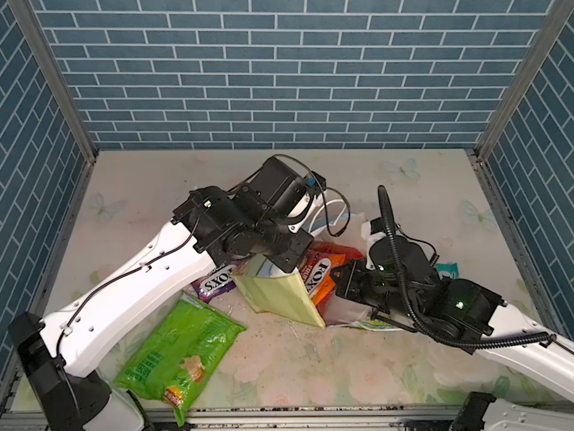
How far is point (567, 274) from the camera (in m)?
0.933
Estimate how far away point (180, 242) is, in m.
0.449
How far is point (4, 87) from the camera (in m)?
0.872
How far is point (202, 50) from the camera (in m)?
1.016
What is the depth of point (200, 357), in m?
0.811
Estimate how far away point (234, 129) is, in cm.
121.7
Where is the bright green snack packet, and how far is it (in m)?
(172, 364), 0.804 m
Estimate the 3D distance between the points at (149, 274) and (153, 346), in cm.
47.7
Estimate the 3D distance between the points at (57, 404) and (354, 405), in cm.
60.4
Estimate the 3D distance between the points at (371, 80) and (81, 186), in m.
0.879
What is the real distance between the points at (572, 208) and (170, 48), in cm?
99.4
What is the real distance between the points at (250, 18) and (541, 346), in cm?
82.8
